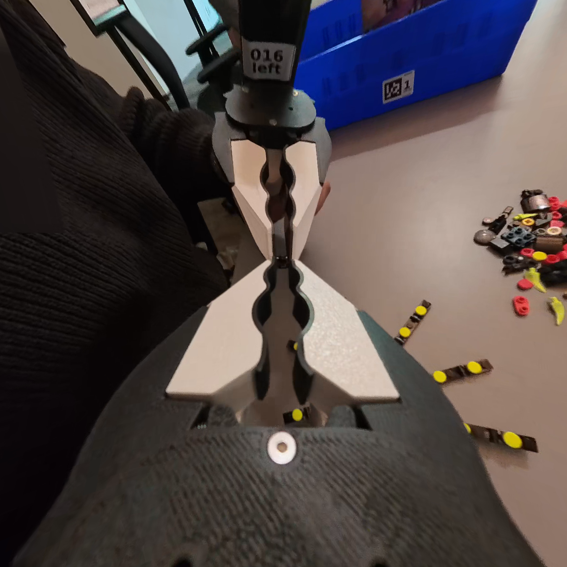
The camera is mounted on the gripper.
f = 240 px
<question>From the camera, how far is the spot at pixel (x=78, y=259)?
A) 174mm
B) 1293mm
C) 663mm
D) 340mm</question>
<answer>A)</answer>
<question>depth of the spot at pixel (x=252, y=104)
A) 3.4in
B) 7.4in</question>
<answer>B)</answer>
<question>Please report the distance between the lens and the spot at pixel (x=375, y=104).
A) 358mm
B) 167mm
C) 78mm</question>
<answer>A)</answer>
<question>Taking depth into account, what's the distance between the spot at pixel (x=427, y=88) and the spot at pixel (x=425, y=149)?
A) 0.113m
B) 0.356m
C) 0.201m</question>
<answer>A)</answer>
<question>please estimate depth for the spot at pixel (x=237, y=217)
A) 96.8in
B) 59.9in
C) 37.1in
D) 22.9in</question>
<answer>B)</answer>
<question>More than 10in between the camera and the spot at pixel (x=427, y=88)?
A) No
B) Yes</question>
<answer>B)</answer>
